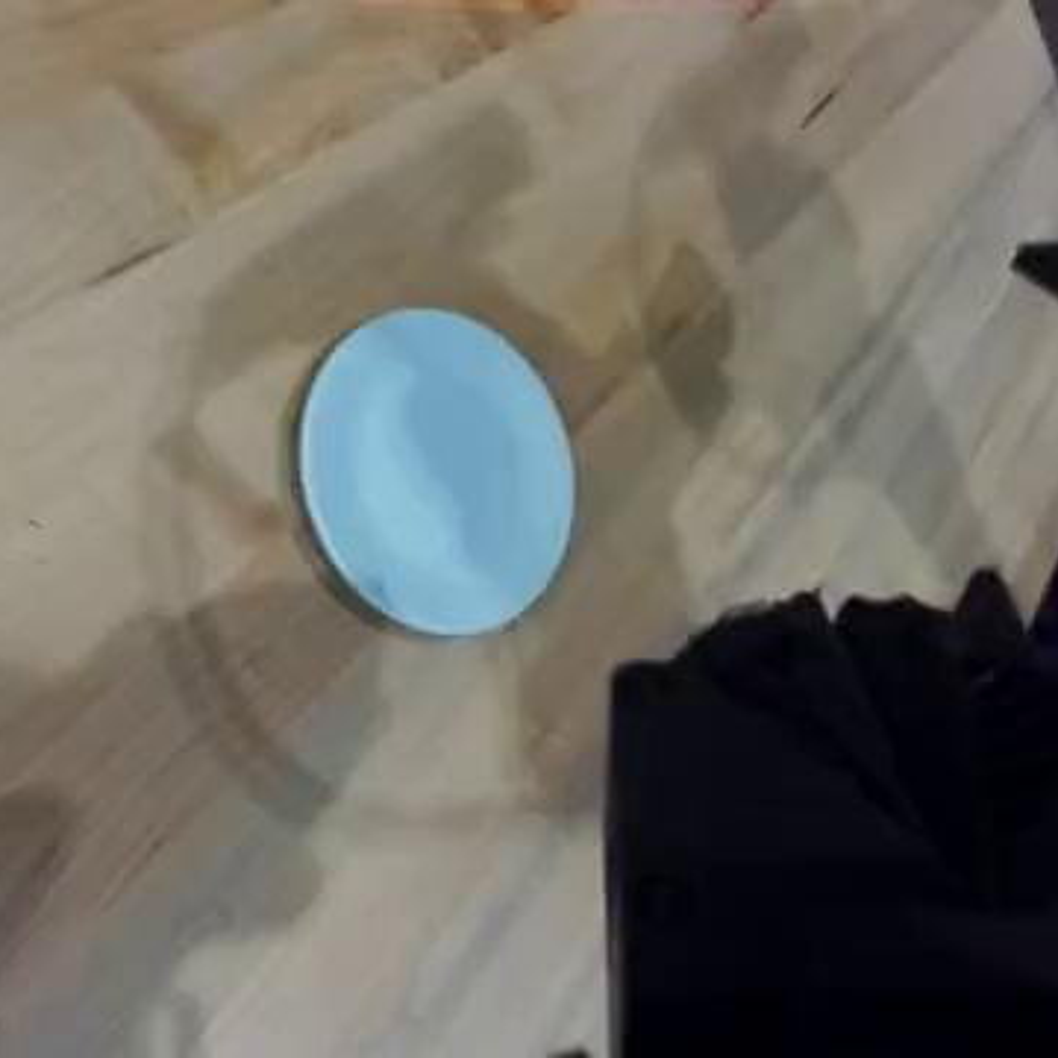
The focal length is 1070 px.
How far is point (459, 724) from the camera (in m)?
0.372
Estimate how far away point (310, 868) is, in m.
0.327
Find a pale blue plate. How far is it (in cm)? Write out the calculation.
Location: (433, 436)
Edges: (437, 310), (437, 633)
Apparent size = 633 - 310 = 323 px
Actual size ~ 11.4 cm
Depth = focal length * actual size / apparent size = 1070 * 11.4 / 323 = 37.8 cm
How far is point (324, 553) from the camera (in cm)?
34.4
